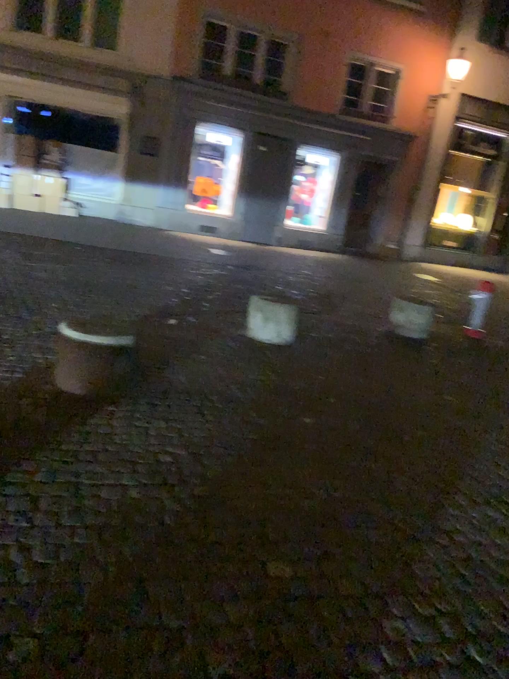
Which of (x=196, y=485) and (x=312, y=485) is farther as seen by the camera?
(x=312, y=485)

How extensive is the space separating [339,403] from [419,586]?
195 cm

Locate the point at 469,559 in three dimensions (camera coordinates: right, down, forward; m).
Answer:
(0.90, 0.95, 2.34)

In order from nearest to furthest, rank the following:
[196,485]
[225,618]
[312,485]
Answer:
[225,618] → [196,485] → [312,485]

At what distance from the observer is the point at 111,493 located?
240cm

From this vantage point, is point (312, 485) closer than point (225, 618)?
No

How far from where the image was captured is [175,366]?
4.16 meters

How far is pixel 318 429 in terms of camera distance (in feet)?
11.4

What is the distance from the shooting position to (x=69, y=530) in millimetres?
2111

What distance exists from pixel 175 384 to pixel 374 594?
2.10 metres

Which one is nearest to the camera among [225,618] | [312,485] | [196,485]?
[225,618]

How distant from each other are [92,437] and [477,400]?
317 centimetres

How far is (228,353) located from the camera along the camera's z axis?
4691 millimetres

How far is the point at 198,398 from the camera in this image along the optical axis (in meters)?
3.63

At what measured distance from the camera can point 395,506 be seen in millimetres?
2682

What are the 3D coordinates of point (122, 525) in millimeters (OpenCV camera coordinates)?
(-513, 752, 2189)

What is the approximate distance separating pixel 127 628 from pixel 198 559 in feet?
1.34

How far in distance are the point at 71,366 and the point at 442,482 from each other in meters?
2.21

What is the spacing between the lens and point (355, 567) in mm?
2160

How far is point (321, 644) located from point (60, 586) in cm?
86

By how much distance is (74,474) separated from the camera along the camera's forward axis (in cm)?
250

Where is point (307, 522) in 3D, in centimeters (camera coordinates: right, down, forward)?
(23, 82, 242)
